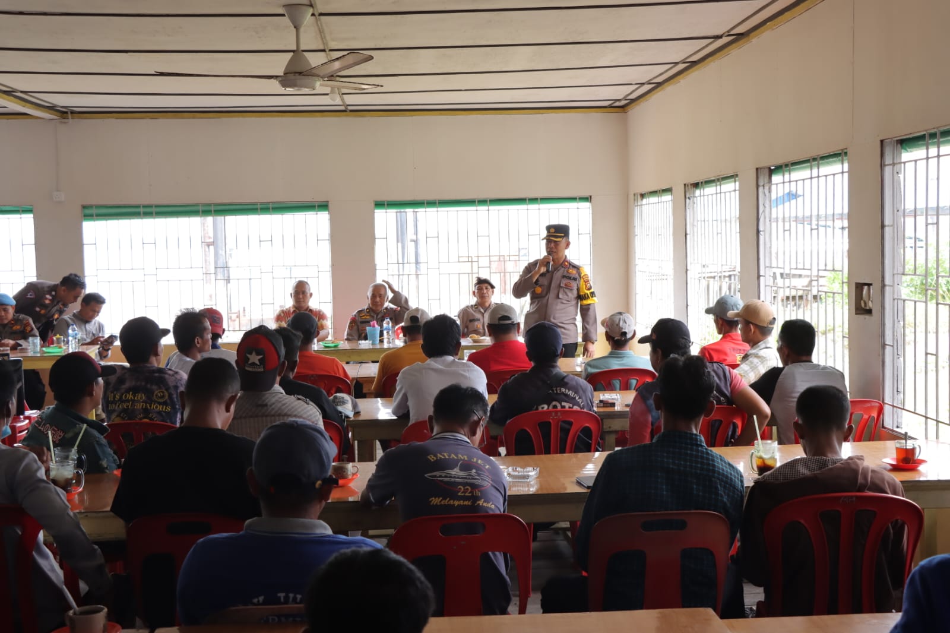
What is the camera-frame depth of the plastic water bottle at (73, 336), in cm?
759.4
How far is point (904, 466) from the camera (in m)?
3.186
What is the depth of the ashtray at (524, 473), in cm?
319.5
